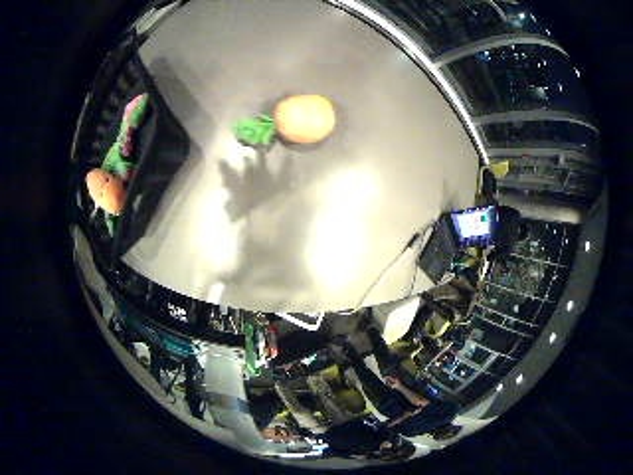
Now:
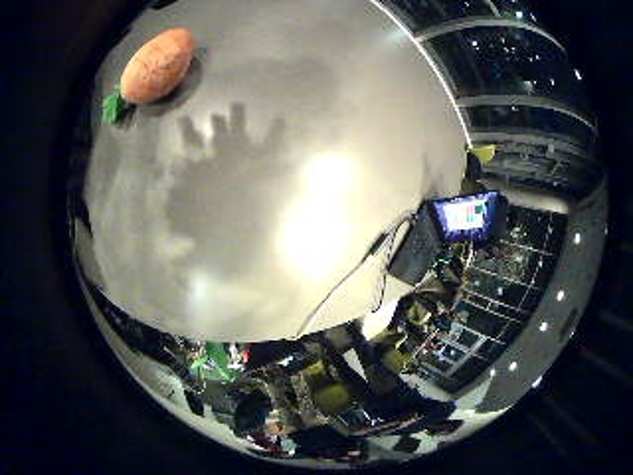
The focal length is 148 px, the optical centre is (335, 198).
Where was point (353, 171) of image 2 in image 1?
[401, 192]
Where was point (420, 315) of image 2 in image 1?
[436, 328]
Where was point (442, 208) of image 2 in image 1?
[456, 218]
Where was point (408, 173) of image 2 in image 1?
[432, 192]
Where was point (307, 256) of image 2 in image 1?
[375, 243]
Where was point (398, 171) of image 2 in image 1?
[426, 191]
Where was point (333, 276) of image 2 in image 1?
[386, 259]
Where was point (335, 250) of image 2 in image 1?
[389, 241]
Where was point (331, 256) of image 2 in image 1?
[387, 245]
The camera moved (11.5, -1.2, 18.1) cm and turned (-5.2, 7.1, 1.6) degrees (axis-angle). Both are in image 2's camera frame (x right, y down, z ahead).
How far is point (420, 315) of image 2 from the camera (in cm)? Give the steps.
Same point in image 1: (436, 328)
Lens distortion: too large to triangulate
Estimated depth ≈ 211.6 cm
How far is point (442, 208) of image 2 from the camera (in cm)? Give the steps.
Same point in image 1: (456, 218)
Lens distortion: too large to triangulate
Estimated depth ≈ 41.5 cm
